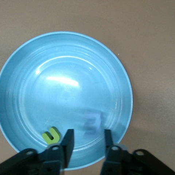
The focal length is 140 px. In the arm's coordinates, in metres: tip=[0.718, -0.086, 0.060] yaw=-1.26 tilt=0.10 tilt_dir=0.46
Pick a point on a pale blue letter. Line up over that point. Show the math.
Pale blue letter: at (92, 123)
Spot straight below the gripper: (91, 129)
Error right in the image ≈ 0.001 m
Error up in the image ≈ 0.008 m
Image right, in the arm's axes = (cos(yaw), sin(yaw)) = (cos(-1.26), sin(-1.26)) = (0.306, -0.952)
Image up, in the arm's axes = (-sin(yaw), cos(yaw)) = (0.952, 0.306)
Move = error right * image right + error up * image up = 0.001 * (0.306, -0.952) + 0.008 * (0.952, 0.306) = (0.008, 0.001) m
New position = tip + move = (0.718, -0.086) + (0.008, 0.001) = (0.726, -0.085) m
Length of the move = sqrt(0.008^2 + 0.001^2) = 0.008 m
Lined up before moving (within 0.02 m)? 0.008 < 0.02, so yes
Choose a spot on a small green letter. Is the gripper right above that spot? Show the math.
Small green letter: at (50, 135)
Spot straight below the gripper: (91, 129)
Error right in the image ≈ -0.064 m
Error up in the image ≈ -0.011 m
Image right, in the arm's axes = (cos(yaw), sin(yaw)) = (cos(-1.26), sin(-1.26)) = (0.306, -0.952)
Image up, in the arm's axes = (-sin(yaw), cos(yaw)) = (0.952, 0.306)
Move = error right * image right + error up * image up = -0.064 * (0.306, -0.952) + (-0.011) * (0.952, 0.306) = (-0.030, 0.058) m
New position = tip + move = (0.718, -0.086) + (-0.030, 0.058) = (0.688, -0.028) m
Length of the move = sqrt((-0.030)^2 + 0.058^2) = 0.065 m
Lined up (within 0.02 m)? 0.065 >= 0.02, so no
